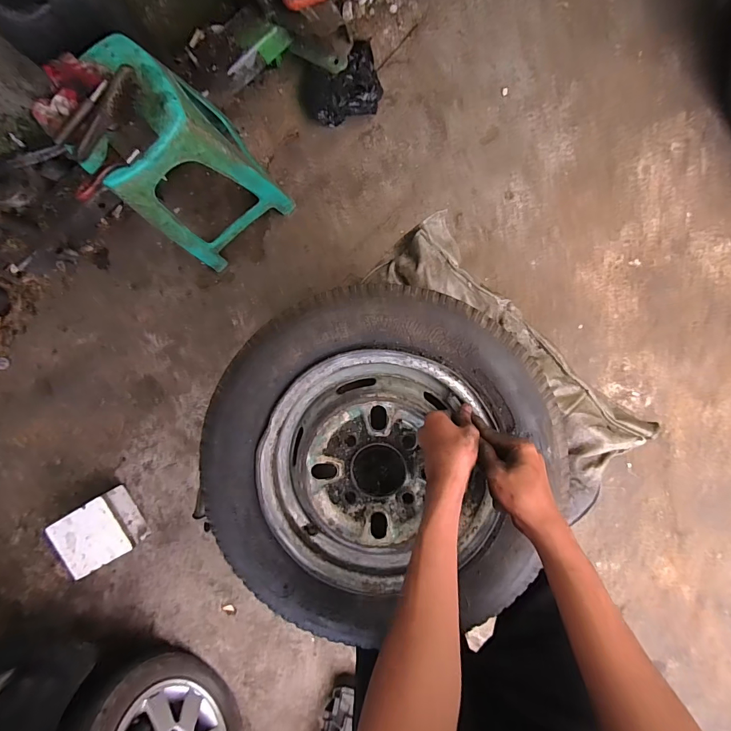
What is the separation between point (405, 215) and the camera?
44.68 inches

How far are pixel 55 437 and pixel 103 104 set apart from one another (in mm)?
1182

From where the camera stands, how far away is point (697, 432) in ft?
3.565

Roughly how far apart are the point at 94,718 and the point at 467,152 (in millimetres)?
1834

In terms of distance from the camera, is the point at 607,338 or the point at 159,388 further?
the point at 159,388

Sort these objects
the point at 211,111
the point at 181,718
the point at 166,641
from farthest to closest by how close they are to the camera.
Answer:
1. the point at 166,641
2. the point at 181,718
3. the point at 211,111

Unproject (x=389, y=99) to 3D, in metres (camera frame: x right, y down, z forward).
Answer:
(0.069, -0.774, 1.108)

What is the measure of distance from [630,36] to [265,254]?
1160mm

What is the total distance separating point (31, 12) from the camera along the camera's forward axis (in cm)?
68.9

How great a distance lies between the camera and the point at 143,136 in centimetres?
71.4

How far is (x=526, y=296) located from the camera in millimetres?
1117

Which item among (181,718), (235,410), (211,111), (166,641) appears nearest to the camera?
(235,410)

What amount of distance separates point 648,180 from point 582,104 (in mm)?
279

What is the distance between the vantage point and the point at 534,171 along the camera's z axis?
3.550 ft

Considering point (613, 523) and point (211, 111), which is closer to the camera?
point (211, 111)

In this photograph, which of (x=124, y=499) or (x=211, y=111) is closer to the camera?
(x=211, y=111)

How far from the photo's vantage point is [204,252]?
1084 mm

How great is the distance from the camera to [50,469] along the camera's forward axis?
4.657 ft

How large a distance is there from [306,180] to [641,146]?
0.945 metres

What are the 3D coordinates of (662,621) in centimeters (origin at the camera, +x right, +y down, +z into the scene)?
(89.7, 77.1, 114.8)

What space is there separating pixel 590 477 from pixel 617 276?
0.752 m

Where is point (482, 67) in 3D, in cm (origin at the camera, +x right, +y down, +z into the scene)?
(32.8, -83.6, 106.8)

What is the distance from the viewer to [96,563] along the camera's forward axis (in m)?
1.187
